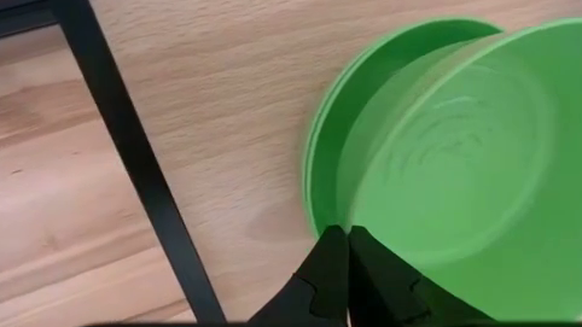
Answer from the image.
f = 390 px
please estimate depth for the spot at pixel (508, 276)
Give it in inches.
6.1
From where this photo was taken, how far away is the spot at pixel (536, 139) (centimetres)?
15.7
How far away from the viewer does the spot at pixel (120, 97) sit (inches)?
5.4
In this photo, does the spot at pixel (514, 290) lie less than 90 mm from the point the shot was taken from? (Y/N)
N.
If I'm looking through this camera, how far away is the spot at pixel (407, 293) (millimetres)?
65
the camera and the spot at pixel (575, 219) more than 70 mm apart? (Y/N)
Y.
